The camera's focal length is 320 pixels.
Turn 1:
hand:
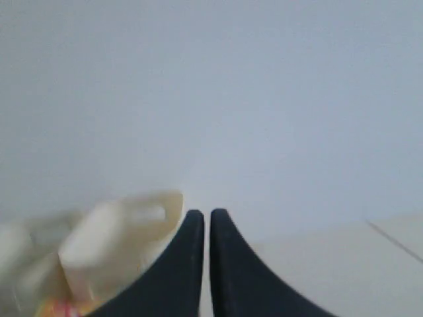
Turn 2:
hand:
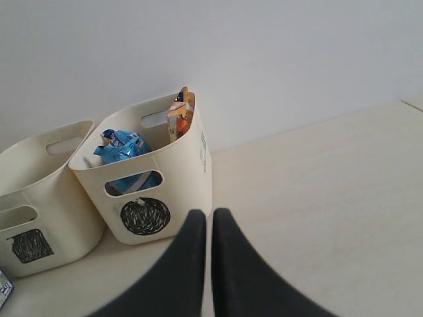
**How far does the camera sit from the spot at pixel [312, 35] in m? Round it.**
about 0.58 meters

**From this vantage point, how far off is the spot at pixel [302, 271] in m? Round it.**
about 0.36 meters

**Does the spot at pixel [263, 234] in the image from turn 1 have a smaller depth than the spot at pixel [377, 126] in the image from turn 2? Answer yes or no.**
no

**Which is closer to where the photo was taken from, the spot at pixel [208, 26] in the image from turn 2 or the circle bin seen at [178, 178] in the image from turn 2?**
the circle bin seen at [178, 178] in the image from turn 2

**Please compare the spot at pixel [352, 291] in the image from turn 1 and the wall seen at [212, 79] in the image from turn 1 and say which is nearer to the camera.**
the spot at pixel [352, 291] in the image from turn 1

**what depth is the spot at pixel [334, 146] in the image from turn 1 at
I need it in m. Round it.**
about 0.68 meters

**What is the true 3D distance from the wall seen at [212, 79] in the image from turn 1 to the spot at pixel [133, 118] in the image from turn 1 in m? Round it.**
about 0.17 meters

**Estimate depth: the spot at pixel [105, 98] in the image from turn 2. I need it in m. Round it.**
about 0.62 meters

